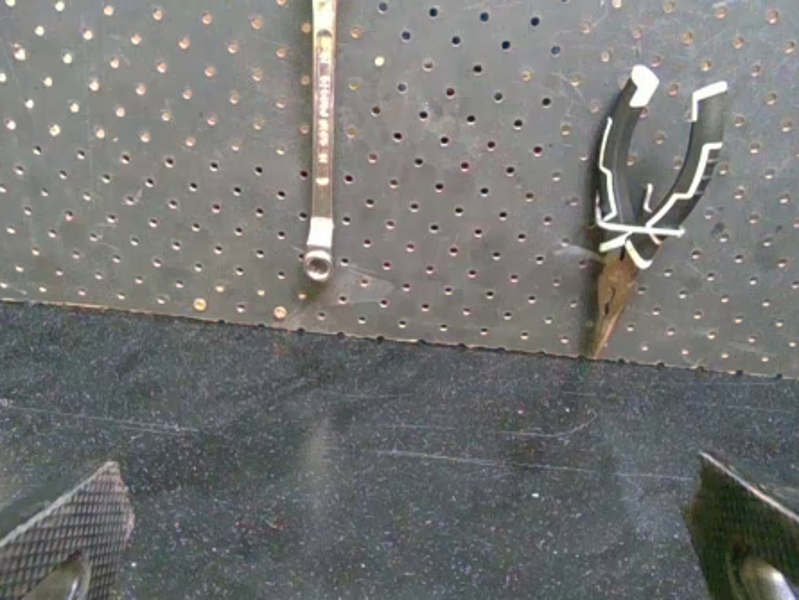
- Is the silver wrench near column 327, row 8 located on the left relative to the gripper in this image?
= Yes.
- How far ahead of the fingertips, along the approach axis, is the pegboard near column 72, row 88 (centimetres)? Leave out the unit.
= 25.3
- what in-plane offset gets the end effector aligned with the pegboard near column 72, row 88 in the wrist cam view
(Unit: centimetres) Leave out the unit. Positive means right and down.
= [-19.6, -2.4]
- Forward gap along the gripper's pointing direction between gripper tips and the silver wrench near column 327, row 8 (centimetres)? Leave out the unit.
= 24.2
